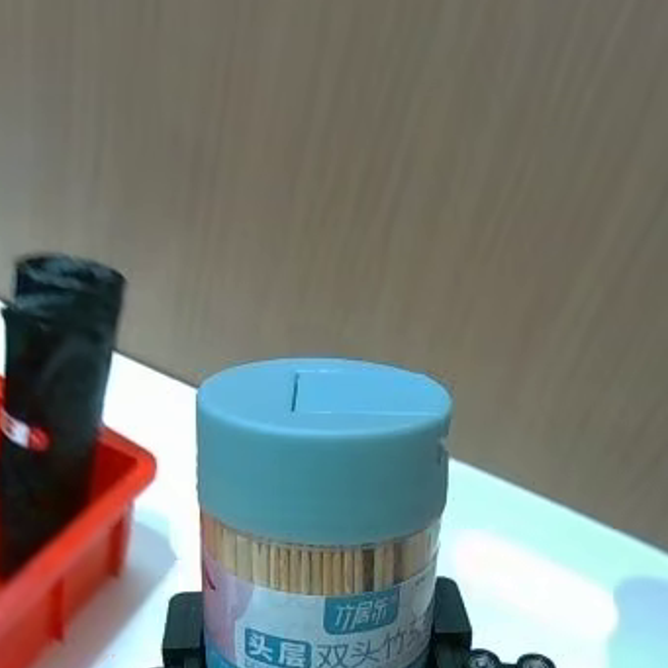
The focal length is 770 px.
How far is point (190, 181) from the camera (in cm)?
49.6
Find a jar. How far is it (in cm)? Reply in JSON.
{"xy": [324, 451], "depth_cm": 11.6}
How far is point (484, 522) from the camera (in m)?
0.353
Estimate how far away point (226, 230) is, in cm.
50.1
